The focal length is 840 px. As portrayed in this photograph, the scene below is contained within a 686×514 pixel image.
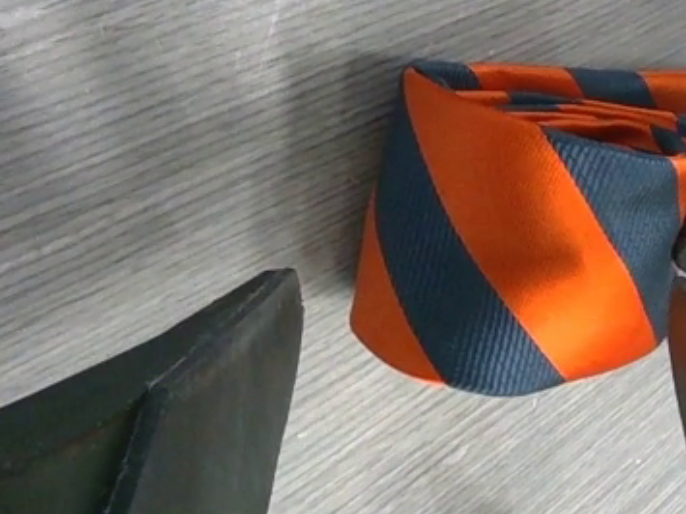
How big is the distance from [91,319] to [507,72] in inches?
3.99

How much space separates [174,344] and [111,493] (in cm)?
3.0

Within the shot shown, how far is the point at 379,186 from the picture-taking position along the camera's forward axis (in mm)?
177

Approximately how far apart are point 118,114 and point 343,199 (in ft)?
0.17

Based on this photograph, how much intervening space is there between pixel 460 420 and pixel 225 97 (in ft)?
0.38

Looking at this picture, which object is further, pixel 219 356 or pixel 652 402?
pixel 652 402

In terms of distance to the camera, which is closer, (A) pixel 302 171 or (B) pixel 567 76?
(A) pixel 302 171

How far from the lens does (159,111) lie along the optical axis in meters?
0.16

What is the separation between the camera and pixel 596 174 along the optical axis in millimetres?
155

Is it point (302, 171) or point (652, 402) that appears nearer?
point (302, 171)

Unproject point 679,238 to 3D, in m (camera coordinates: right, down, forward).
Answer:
(0.075, -0.004, 0.177)

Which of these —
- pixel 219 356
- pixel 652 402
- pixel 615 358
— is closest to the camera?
pixel 219 356

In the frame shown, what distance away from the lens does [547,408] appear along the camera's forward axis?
251 millimetres

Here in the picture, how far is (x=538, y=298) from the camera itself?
16.0 centimetres

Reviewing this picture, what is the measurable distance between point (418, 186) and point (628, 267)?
0.05m

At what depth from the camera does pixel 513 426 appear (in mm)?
246

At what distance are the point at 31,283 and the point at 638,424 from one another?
208 millimetres

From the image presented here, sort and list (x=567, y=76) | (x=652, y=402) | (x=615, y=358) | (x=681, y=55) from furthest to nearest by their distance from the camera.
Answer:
(x=652, y=402) > (x=681, y=55) > (x=567, y=76) > (x=615, y=358)

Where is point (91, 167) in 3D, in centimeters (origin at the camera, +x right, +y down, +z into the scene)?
(-4.3, -1.6, 15.5)

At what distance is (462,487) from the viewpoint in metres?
0.24

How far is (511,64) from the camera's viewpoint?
0.20 meters

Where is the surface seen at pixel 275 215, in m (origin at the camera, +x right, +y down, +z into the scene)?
(-0.013, -0.009, 0.177)

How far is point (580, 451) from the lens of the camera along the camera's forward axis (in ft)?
0.89
